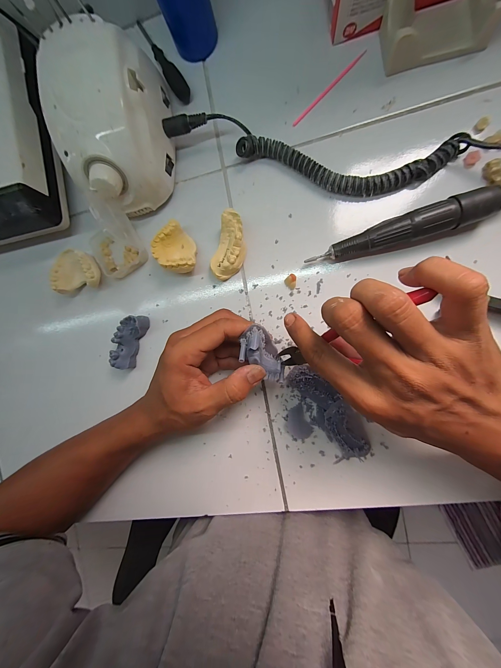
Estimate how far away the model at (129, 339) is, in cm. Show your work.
Opposite edges: (136, 315), (117, 369)
True size ≈ 6.8 cm
Size in pixels = sqrt((136 - 117)^2 + (369 - 315)^2) = 57 px
Focal length ≈ 240 px
Depth = focal length * true size / size in pixels = 240 * 6.8 / 57 = 28.6 cm
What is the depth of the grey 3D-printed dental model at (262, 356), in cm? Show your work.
Opposite edges: (251, 324), (282, 382)
True size ≈ 6.1 cm
Size in pixels = sqrt((282 - 251)^2 + (382 - 324)^2) = 66 px
Depth = focal length * true size / size in pixels = 240 * 6.1 / 66 = 22.2 cm
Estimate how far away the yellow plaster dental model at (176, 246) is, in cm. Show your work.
Opposite edges: (158, 231), (192, 271)
True size ≈ 5.9 cm
Size in pixels = sqrt((192 - 158)^2 + (271 - 231)^2) = 52 px
Depth = focal length * true size / size in pixels = 240 * 5.9 / 52 = 27.2 cm
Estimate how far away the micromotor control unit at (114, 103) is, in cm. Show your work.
Opposite edges: (76, 13), (138, 217)
True size ≈ 22.2 cm
Size in pixels = sqrt((138 - 76)^2 + (217 - 13)^2) = 213 px
Depth = focal length * true size / size in pixels = 240 * 22.2 / 213 = 25.0 cm
